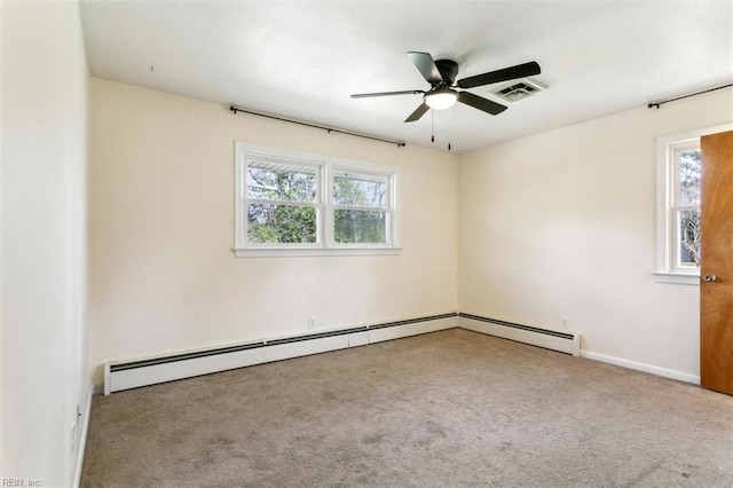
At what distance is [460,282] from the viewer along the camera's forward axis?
5.89m

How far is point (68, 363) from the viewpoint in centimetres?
183

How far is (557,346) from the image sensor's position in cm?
450

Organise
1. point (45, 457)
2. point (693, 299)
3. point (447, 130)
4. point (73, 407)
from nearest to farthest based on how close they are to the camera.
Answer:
point (45, 457) < point (73, 407) < point (693, 299) < point (447, 130)

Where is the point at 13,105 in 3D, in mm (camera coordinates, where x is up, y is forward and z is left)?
(324, 896, 831)

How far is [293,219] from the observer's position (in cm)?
441

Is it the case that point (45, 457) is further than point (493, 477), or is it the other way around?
point (493, 477)

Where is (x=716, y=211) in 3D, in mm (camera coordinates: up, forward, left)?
(280, 3273, -3005)

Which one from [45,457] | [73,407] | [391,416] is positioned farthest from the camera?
[391,416]

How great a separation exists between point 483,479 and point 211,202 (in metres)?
3.28

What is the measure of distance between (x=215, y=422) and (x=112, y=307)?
4.84ft

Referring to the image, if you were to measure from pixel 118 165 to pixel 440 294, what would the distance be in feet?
14.1

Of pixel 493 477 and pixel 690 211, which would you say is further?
pixel 690 211

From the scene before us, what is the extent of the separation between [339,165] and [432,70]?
2360 millimetres

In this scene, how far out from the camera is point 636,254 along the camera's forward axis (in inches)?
155

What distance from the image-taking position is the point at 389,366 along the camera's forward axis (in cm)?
400

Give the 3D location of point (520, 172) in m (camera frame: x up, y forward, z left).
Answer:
(0.95, 5.05, -2.04)

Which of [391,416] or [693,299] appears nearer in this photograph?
[391,416]

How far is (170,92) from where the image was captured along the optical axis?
357 cm

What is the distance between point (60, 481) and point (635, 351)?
4648 mm

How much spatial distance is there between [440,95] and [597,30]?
1.09 m

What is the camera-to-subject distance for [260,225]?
4.18 meters

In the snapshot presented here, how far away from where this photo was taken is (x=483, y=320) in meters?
5.46
